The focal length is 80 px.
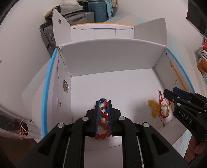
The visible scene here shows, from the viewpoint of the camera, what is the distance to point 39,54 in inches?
19.64

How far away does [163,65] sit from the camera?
22.4cm

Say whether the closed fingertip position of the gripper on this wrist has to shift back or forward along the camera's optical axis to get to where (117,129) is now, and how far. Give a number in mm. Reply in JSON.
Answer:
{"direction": "back", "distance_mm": 65}

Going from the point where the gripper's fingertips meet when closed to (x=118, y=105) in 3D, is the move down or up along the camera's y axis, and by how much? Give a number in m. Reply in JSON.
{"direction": "down", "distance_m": 0.021}

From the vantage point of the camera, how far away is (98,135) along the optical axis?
0.164 meters

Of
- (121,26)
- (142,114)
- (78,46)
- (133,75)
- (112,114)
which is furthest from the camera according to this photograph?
(121,26)

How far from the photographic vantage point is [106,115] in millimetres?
175

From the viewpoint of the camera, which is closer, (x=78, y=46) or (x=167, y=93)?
(x=167, y=93)

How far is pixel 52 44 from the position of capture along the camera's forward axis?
0.435 meters

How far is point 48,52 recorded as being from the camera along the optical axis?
57.6 cm

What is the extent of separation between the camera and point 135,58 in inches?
8.90

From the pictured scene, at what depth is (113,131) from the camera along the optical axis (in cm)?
6.3

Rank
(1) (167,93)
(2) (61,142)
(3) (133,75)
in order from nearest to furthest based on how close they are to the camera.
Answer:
(2) (61,142) → (1) (167,93) → (3) (133,75)

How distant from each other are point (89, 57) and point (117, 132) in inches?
7.15

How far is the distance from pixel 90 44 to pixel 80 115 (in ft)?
0.577

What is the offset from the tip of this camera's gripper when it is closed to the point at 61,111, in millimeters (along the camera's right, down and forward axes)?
(-82, 18, 7)

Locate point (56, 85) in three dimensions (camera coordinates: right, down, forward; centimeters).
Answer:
(-8.8, 0.1, 13.1)

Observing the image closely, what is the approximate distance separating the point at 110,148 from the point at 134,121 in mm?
94

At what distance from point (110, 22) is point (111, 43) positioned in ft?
2.289

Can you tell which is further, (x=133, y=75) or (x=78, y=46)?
(x=133, y=75)

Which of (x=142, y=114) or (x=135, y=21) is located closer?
(x=142, y=114)

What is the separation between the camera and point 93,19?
551mm

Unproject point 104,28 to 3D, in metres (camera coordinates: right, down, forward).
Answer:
(0.005, -0.285, 0.326)

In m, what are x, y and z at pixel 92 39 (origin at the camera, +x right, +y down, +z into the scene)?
(-0.024, -0.101, 0.155)

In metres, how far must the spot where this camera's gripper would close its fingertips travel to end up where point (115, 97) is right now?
0.095

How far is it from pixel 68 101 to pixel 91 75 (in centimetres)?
10.8

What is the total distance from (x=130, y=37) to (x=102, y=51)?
29.7 cm
